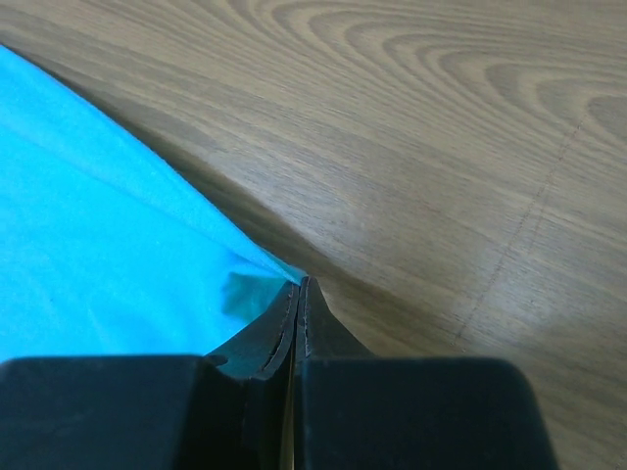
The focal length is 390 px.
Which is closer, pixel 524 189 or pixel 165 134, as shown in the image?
pixel 524 189

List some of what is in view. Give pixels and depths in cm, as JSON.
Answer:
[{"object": "cloth", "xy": [99, 246], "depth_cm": 21.3}]

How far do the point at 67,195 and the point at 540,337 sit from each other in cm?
25.1

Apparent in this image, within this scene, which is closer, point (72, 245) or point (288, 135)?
point (288, 135)

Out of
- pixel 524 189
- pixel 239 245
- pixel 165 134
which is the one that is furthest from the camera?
pixel 165 134

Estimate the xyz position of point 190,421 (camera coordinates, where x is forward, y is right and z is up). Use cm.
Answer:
(3.2, -1.0, -1.5)

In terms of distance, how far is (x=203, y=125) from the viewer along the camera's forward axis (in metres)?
0.205

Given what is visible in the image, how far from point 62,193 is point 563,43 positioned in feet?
0.861

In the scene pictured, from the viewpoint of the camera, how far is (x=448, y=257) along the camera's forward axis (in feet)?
0.544

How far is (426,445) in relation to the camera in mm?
29

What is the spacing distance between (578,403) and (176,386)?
0.559 feet

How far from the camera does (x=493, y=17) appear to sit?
16.5cm

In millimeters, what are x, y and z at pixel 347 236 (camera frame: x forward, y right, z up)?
(179, 15, 1)

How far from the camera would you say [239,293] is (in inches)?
7.31

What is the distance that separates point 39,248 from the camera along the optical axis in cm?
22.5

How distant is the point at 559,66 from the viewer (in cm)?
15.7

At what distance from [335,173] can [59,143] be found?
0.536ft

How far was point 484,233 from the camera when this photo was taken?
0.531 ft
